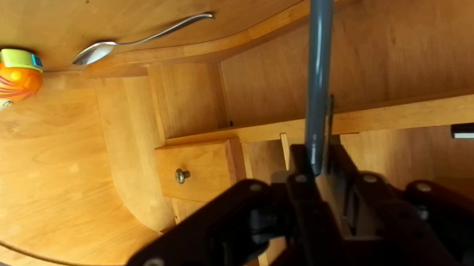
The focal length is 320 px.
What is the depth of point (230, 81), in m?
0.61
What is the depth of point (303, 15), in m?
0.41
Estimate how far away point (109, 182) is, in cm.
58.9
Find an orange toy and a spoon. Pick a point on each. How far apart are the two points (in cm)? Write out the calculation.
Orange toy: pixel (8, 67), depth ~ 38.2 cm
Spoon: pixel (99, 50), depth ~ 43.3 cm
Difference across the image ~ 9.0 cm
Depth difference = 43.3 - 38.2 = 5.1 cm
Total distance = sqrt(difference across the image**2 + depth difference**2) = sqrt(9.0**2 + 5.1**2) = 10.3 cm
